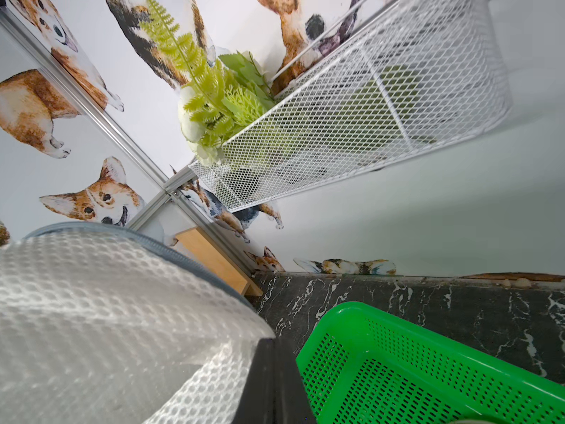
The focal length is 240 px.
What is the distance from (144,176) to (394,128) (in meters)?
0.734

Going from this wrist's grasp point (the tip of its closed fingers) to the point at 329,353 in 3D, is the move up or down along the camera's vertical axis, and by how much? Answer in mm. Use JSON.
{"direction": "down", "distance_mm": 192}

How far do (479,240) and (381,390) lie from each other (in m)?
0.288

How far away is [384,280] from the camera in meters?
0.550

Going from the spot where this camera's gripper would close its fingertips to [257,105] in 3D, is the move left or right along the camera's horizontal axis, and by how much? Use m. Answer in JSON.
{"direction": "left", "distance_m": 0.026}

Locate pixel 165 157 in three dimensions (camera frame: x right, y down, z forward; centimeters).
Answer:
(-33.7, -14.7, 67.2)

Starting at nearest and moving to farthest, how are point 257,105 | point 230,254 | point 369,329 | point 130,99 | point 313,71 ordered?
1. point 257,105
2. point 313,71
3. point 369,329
4. point 130,99
5. point 230,254

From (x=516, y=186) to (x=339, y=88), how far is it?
0.991 ft

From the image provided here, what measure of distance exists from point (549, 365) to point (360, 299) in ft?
0.943

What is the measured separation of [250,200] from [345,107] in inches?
8.02

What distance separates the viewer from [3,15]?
0.538 meters

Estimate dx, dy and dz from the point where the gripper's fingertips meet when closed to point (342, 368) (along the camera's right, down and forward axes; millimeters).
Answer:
(113, 220, 349)

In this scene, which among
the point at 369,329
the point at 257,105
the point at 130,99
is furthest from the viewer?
the point at 130,99

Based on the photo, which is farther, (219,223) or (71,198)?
(219,223)

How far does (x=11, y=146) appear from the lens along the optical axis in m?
0.535

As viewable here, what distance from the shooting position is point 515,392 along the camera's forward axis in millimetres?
261

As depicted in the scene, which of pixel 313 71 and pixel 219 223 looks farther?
pixel 219 223

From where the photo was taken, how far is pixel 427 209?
0.422m

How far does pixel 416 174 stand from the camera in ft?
1.276

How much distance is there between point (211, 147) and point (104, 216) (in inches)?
20.84

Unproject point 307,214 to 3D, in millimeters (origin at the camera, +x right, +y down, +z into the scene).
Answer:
(57, 6, 569)

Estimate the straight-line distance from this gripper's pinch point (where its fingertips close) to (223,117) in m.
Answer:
0.251

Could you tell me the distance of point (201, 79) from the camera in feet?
0.859

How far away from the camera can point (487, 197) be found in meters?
0.365

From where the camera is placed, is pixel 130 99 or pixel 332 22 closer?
pixel 332 22

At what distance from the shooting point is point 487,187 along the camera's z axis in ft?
1.165

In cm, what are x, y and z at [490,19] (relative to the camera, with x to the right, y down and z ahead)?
(19.5, -16.8, 23.2)
